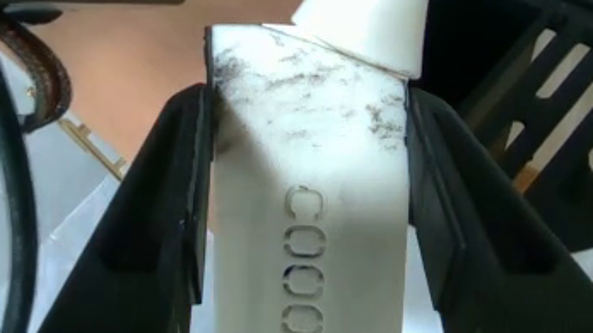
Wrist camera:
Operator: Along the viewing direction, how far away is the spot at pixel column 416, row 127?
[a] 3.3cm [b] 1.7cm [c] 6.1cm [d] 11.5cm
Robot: [d]
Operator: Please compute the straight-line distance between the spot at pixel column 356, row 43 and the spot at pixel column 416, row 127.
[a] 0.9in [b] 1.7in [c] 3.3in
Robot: [a]
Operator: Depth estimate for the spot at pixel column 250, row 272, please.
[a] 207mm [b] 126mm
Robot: [b]
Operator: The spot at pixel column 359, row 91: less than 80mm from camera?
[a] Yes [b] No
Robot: [b]
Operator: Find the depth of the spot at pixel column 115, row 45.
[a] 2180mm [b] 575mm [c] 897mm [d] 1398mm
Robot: [b]
